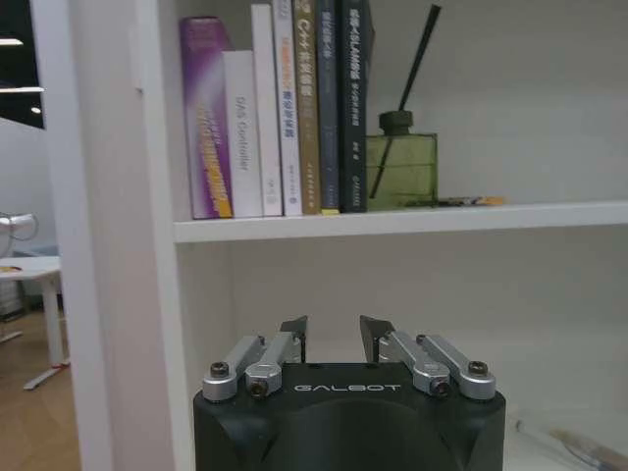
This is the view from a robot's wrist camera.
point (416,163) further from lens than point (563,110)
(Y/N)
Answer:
N.
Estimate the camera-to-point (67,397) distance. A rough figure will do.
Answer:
231 cm.
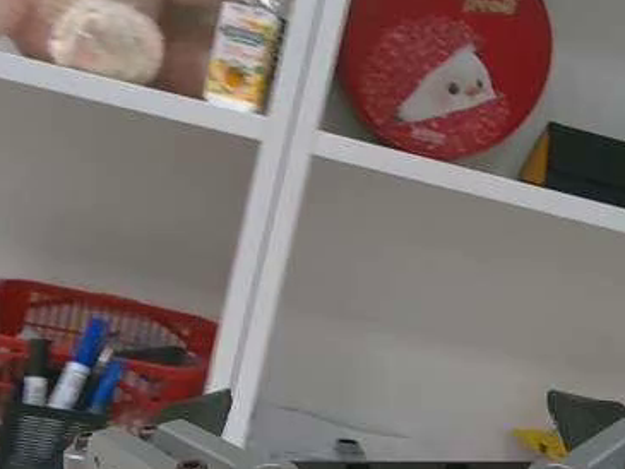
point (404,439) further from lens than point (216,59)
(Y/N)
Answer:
Y.
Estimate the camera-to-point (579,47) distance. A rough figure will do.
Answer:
74 cm.
